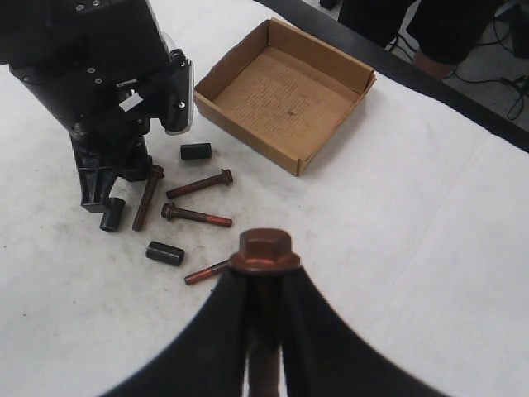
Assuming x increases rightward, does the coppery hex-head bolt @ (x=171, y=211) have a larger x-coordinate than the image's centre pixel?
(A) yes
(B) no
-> (B) no
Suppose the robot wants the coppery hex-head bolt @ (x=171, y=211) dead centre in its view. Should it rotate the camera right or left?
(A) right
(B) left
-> (B) left
